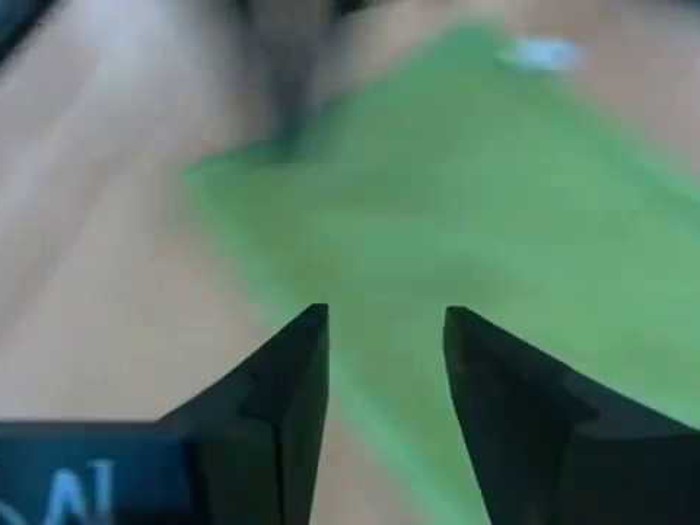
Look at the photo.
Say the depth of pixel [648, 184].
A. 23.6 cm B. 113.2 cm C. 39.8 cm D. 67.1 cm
A.
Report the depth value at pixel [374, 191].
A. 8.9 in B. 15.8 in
A.
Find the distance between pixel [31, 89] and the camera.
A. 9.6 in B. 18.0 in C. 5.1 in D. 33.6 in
A.
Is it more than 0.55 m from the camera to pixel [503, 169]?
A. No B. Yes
A.
